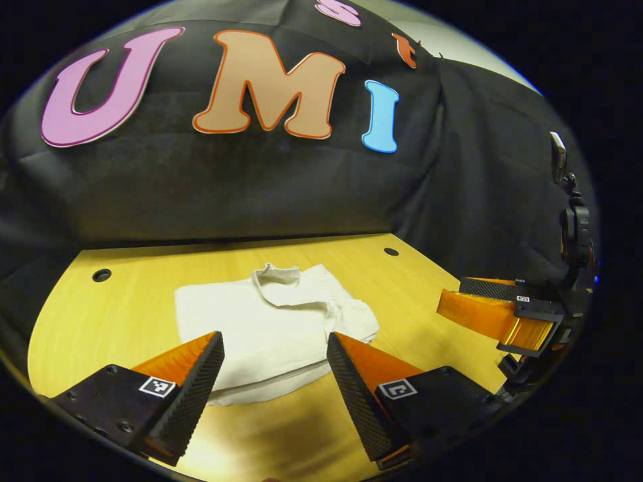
Can you see whether the spot at pixel (142, 272) or the spot at pixel (280, 235) is farther from the camera?
Answer: the spot at pixel (280, 235)
Say the depth of the spot at pixel (197, 392).
Answer: ~6.6 centimeters
Based on this photo, what's the distance between the spot at pixel (196, 146) and the spot at pixel (142, 272)?
Answer: ~31.8 centimeters
Nearer to camera: the spot at pixel (293, 222), or the spot at pixel (196, 146)?
Answer: the spot at pixel (196, 146)
The spot at pixel (238, 124) — depth?
Answer: ~31.9 centimeters
For this image, determine the depth of the spot at pixel (112, 149).
Answer: ~20.5 centimeters
For the log: distance between the spot at pixel (238, 124) and the spot at pixel (197, 392)?
Answer: ~42.8 centimeters
